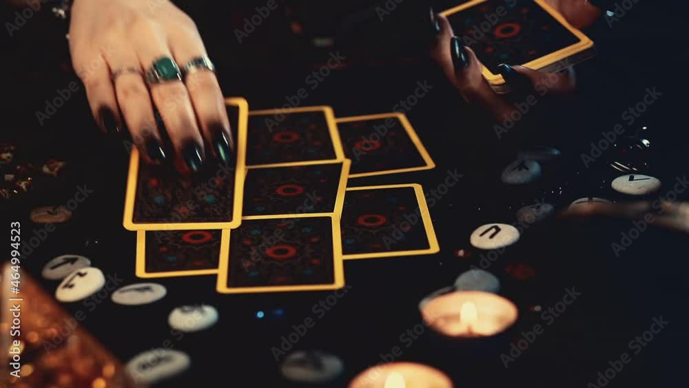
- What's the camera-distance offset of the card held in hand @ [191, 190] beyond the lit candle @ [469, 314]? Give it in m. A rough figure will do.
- 0.10 m
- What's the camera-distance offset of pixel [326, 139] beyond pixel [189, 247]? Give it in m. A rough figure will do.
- 0.09 m
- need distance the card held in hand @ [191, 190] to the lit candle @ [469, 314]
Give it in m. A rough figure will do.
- 0.18 m
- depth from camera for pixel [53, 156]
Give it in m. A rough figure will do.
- 0.60 m
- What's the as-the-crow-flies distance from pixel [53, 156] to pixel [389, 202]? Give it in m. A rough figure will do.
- 0.20 m
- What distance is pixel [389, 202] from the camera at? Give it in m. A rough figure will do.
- 0.53 m
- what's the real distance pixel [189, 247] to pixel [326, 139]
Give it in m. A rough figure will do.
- 0.13 m
